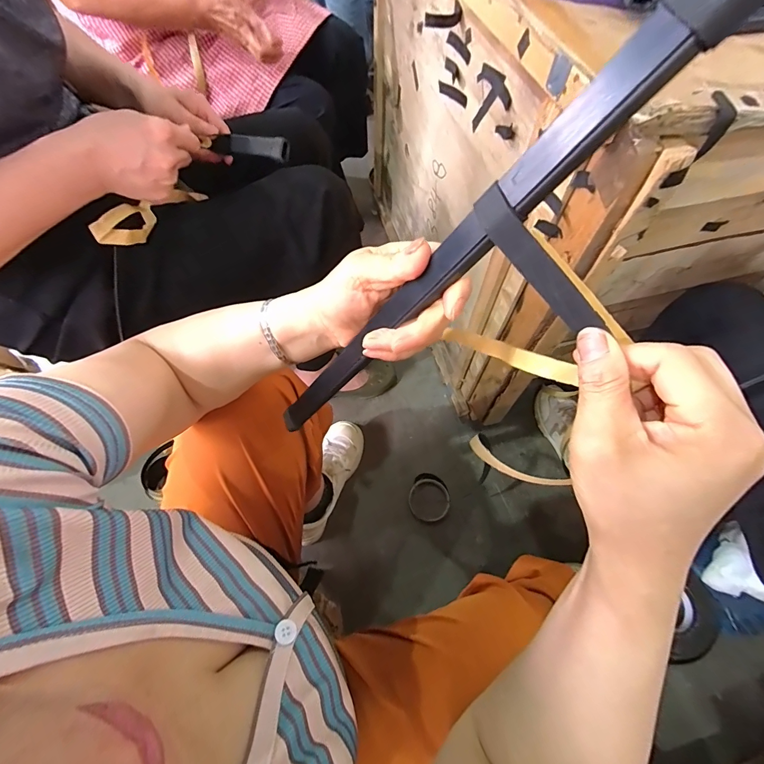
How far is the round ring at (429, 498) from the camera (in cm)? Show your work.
Opposite edges: (429, 473), (429, 524)
Physical size ≈ 10.1 cm
Size in pixels = 524 - 473 = 51 px
Focal length ≈ 370 px
Depth = focal length * physical size / size in pixels = 370 * 10.1 / 51 = 73.3 cm
